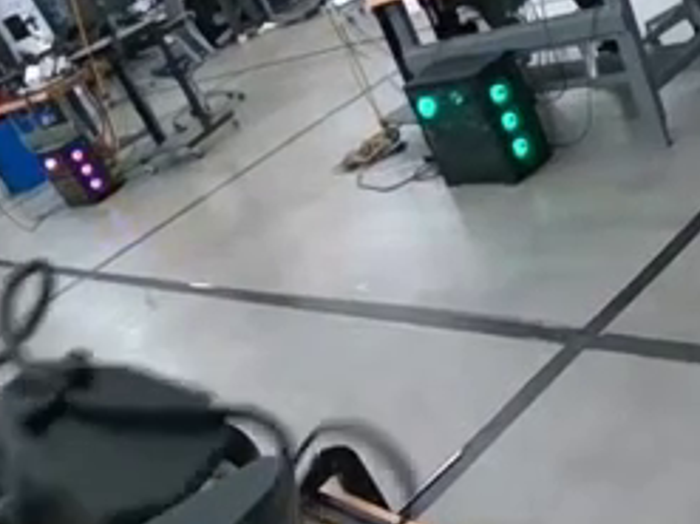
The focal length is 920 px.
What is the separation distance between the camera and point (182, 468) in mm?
317

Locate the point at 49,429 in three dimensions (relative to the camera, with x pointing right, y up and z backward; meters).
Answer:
(-0.105, -0.060, -0.334)

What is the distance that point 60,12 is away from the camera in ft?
19.287

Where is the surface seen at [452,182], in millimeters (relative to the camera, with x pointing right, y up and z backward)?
(459, 343, -4059)

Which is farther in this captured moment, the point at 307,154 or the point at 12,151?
the point at 12,151

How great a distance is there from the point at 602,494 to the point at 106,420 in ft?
5.795

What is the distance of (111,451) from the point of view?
0.322 m

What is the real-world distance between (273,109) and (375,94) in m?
0.984

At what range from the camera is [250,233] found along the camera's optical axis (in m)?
4.553

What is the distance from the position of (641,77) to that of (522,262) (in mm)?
894

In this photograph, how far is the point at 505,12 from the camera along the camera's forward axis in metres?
3.735

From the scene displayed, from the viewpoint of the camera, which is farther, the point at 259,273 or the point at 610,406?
the point at 259,273

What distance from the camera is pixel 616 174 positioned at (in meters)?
3.377

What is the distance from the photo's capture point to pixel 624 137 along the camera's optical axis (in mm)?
3674

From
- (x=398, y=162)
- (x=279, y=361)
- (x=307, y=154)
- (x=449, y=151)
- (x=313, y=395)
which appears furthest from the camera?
(x=307, y=154)

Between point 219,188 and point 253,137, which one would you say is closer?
point 219,188

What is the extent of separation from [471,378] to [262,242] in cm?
199.8

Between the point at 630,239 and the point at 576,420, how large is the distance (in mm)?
925

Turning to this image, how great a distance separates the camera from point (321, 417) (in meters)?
2.742

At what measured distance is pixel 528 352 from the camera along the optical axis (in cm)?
256.6

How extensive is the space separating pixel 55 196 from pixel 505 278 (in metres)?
4.344

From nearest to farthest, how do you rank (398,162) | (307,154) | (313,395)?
(313,395), (398,162), (307,154)

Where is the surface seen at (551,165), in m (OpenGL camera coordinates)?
(0.828, 0.390, -3.730)
